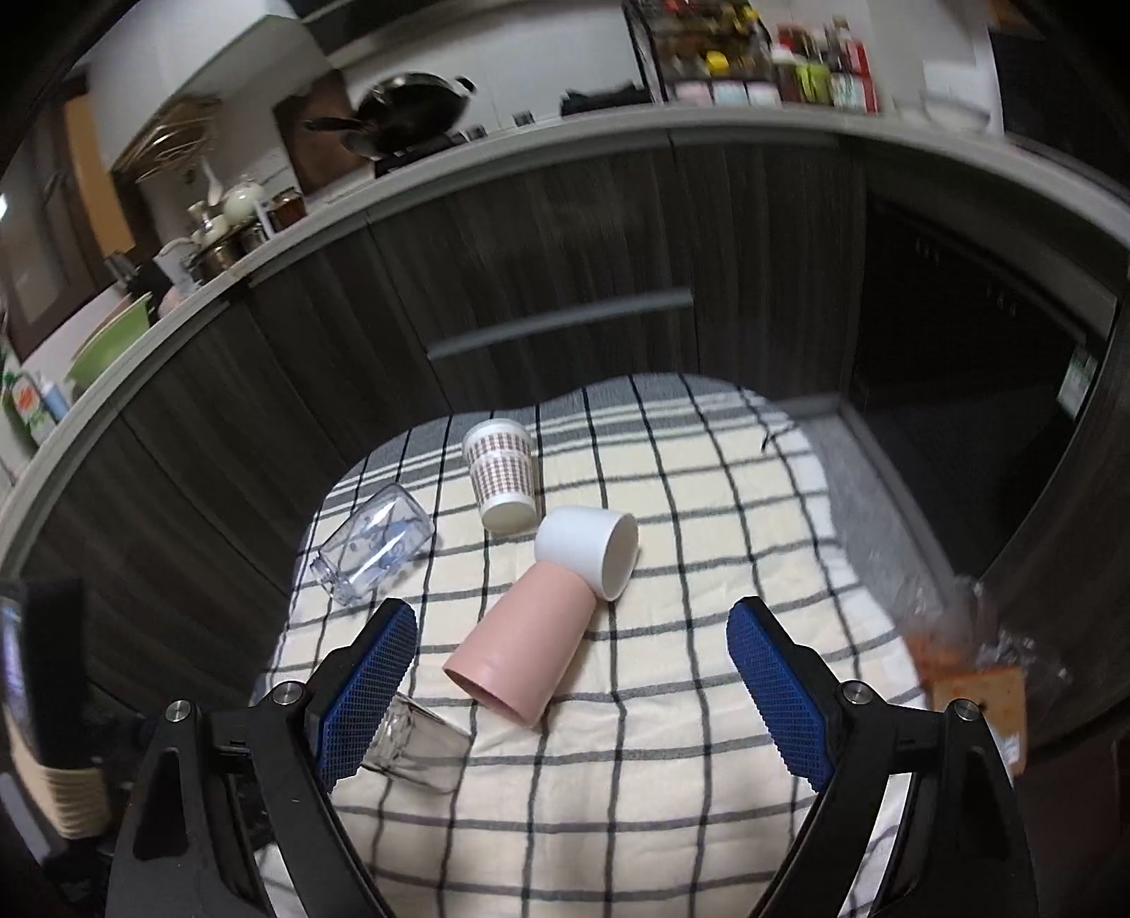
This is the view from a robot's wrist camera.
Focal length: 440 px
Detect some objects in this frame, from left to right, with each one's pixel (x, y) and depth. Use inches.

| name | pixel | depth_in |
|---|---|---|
| clear drinking glass | [390, 527] | 14.8 |
| clear drinking glass | [412, 743] | 8.7 |
| white cup | [497, 452] | 16.0 |
| patterned paper cup | [503, 484] | 15.2 |
| pink cup | [514, 660] | 10.0 |
| white cup | [600, 546] | 11.9 |
| checkered tablecloth | [652, 783] | 9.2 |

